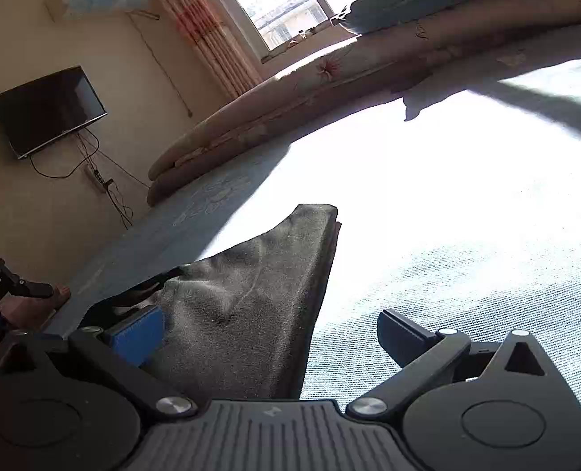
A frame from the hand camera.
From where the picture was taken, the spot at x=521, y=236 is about 193 millimetres away.
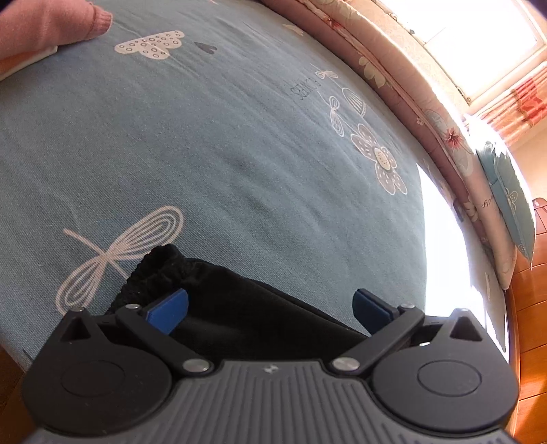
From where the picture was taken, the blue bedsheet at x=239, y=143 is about 265 millimetres away.
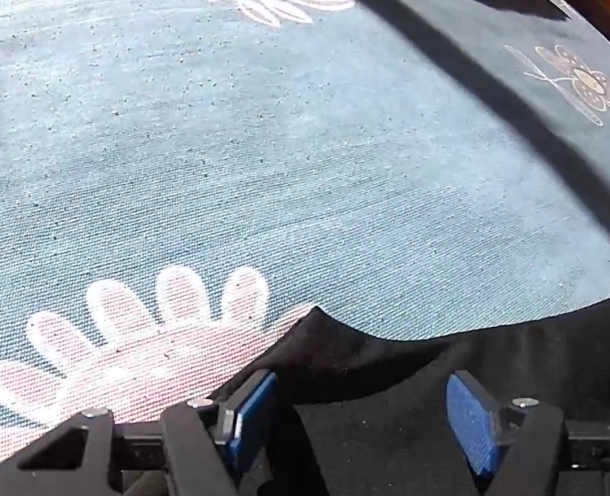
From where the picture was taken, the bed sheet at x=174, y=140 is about 214 millimetres away.
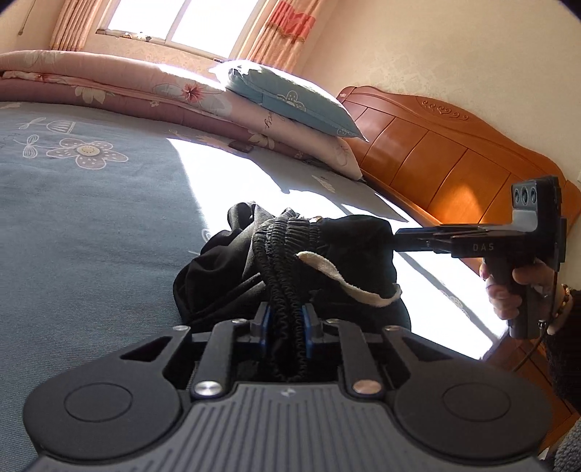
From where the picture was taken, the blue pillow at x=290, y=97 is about 987 millimetres away.
